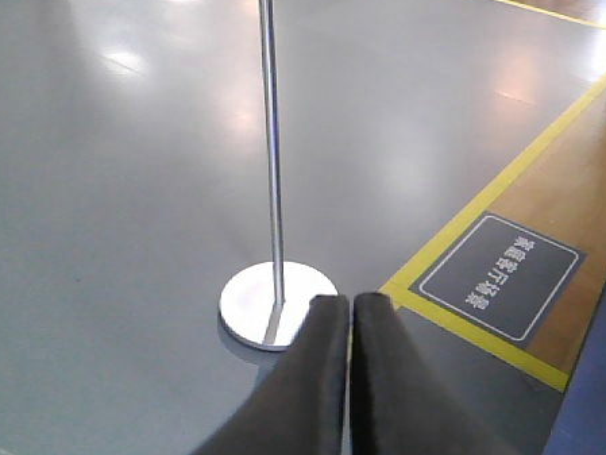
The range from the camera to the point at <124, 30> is 116 inches.
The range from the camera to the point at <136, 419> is 52 inches.
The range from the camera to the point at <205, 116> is 91 inches.
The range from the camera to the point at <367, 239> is 70 inches.
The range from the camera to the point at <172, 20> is 120 inches.
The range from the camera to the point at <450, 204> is 76 inches.
